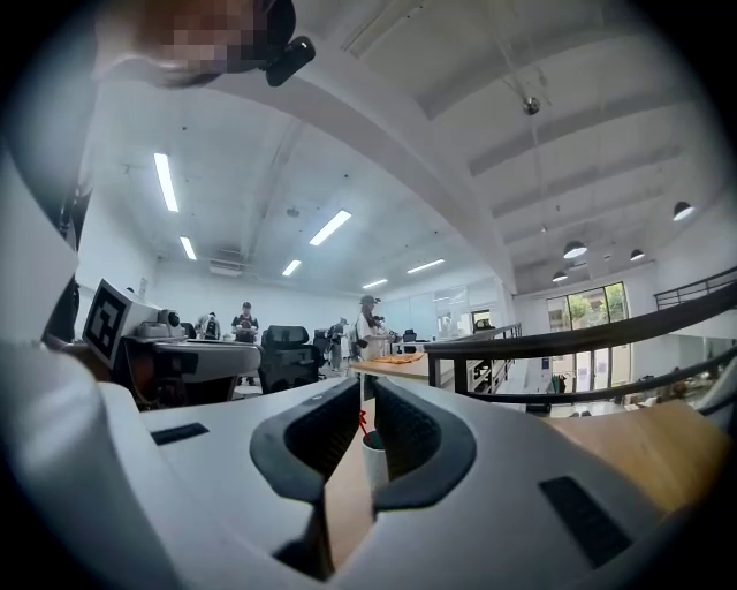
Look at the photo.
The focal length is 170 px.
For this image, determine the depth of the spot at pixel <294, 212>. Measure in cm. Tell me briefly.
The spot at pixel <294, 212> sits 253.0 cm from the camera.
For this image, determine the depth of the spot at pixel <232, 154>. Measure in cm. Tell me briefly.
The spot at pixel <232, 154> sits 185.8 cm from the camera.
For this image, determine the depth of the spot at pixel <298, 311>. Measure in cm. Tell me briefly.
The spot at pixel <298, 311> sits 603.7 cm from the camera.
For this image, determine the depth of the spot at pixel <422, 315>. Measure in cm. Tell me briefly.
The spot at pixel <422, 315> sits 593.7 cm from the camera.
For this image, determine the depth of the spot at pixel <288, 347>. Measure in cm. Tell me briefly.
The spot at pixel <288, 347> sits 140.5 cm from the camera.
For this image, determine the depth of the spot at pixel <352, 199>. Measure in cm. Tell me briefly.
The spot at pixel <352, 199> sits 350.7 cm from the camera.
